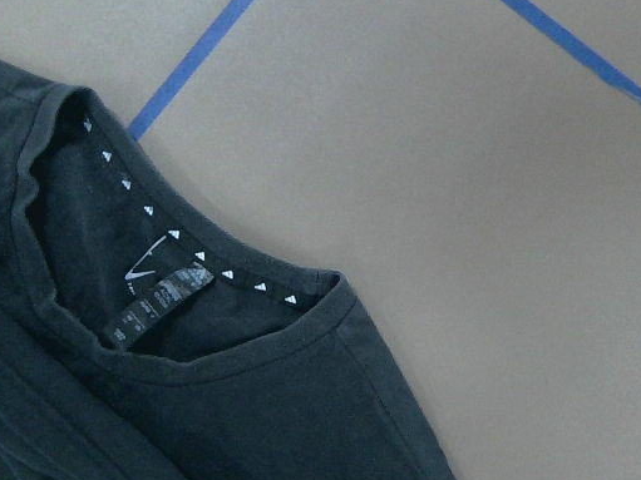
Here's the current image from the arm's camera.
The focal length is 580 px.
Input: What's the distance to the point at (x=345, y=351) from the camera position? Answer in inches. A rough figure will do. Digits only.
Output: 12
Input: Camera-to-point at (x=248, y=415) range? Answer in inches. A rough figure will do. Digits only.
Output: 12
Input: distance from camera to the point at (x=571, y=6)? Answer in inches. A rough figure will do. Digits only.
Output: 13
Input: Tell me the distance between the camera and the point at (x=400, y=456). Answer in inches. A rough figure will do. Digits only.
Output: 12
